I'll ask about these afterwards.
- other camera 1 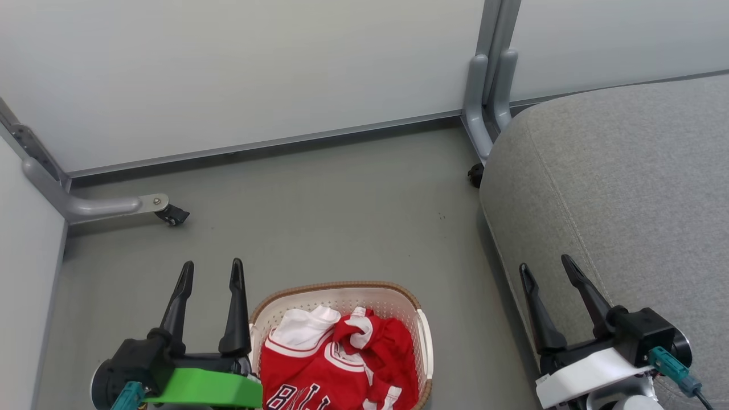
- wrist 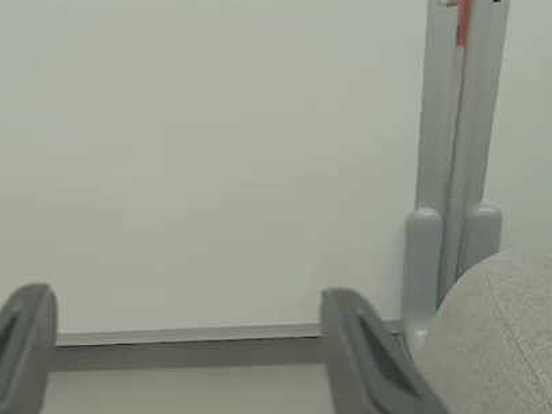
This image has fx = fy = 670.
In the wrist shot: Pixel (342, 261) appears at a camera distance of 83.1 cm.
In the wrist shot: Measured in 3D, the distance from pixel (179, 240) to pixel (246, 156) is 13.4 cm.
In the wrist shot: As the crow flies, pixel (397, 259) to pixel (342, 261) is 6.4 cm.
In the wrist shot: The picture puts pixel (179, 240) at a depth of 80.7 cm.
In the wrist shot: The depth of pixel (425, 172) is 79.2 cm.
